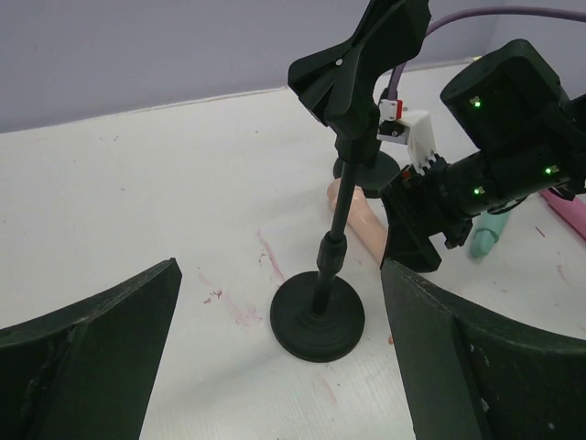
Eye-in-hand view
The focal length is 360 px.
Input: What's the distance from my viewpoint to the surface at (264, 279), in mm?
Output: ~448 mm
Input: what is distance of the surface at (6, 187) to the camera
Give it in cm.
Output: ~52.1 cm
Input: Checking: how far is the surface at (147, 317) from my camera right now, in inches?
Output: ~4.6 in
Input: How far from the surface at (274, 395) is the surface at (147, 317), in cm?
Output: ~28.4 cm
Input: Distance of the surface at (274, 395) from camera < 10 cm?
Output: nope
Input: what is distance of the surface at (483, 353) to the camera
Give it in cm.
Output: ~7.1 cm
